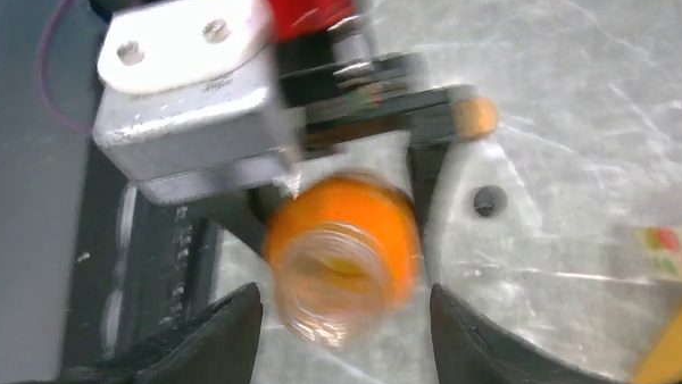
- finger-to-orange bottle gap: 1.8 cm
